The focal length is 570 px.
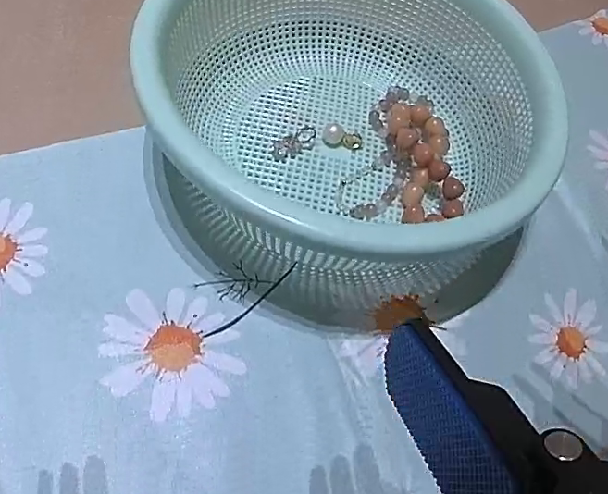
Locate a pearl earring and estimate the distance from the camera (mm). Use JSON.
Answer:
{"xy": [331, 136], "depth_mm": 308}

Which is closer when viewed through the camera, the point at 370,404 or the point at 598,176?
the point at 370,404

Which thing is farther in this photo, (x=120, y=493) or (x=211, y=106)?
(x=211, y=106)

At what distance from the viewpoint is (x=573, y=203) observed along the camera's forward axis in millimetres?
314

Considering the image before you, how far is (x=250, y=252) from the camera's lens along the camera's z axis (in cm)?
27.2

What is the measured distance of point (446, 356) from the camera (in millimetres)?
107

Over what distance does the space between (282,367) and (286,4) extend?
209 mm

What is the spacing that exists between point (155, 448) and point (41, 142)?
0.173 metres

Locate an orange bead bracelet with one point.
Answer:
[419,154]

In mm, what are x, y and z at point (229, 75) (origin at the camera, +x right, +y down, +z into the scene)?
(-42, -100, 321)

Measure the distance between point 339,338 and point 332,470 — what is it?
6.0cm

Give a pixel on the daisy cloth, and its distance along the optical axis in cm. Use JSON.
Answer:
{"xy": [63, 395], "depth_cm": 21.7}

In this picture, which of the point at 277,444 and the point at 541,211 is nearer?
the point at 277,444

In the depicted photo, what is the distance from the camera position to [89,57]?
319 millimetres

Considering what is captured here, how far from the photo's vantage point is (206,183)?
20.0 centimetres

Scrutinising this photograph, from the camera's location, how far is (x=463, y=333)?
267mm

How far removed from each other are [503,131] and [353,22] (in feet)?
0.383

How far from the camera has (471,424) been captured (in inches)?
3.52

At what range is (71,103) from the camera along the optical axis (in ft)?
0.976

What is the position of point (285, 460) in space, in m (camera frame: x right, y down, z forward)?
(-0.004, 0.088, 0.224)
